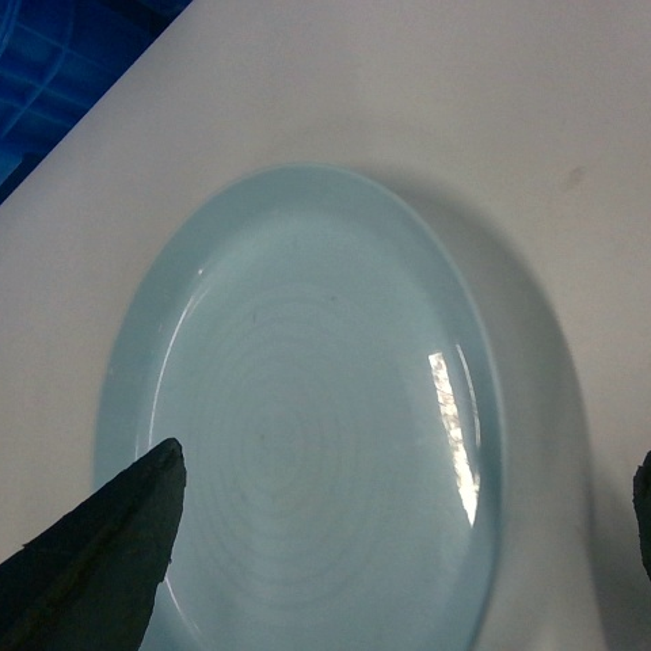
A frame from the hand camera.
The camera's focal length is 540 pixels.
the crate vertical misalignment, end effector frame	4.8 cm up
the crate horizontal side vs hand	left
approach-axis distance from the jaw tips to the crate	27.0 cm
